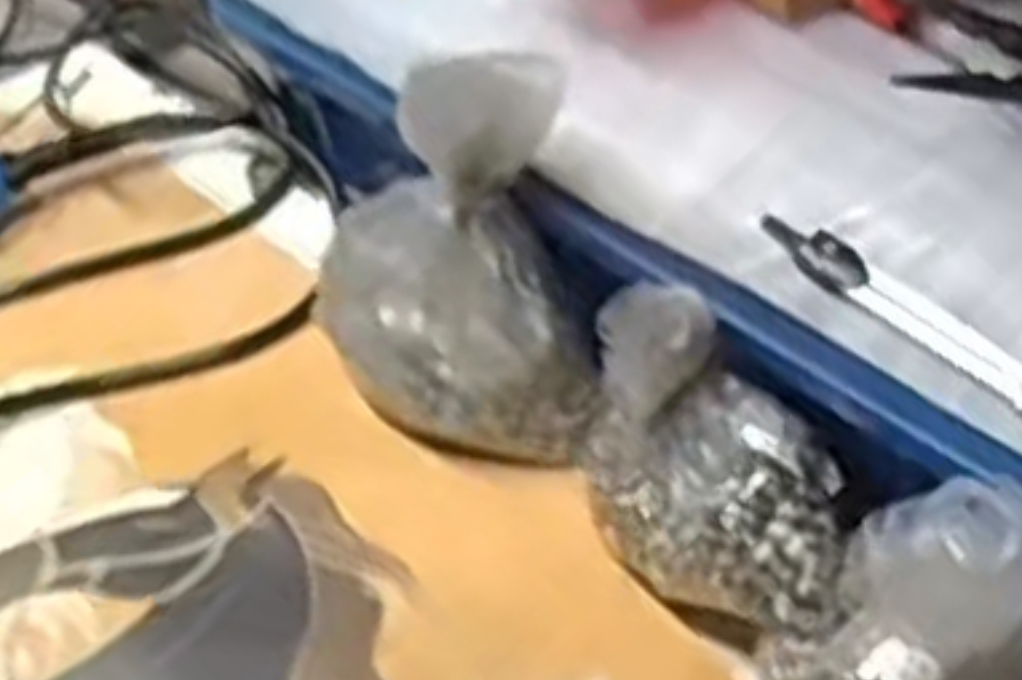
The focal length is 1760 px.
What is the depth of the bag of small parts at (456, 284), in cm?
56.0
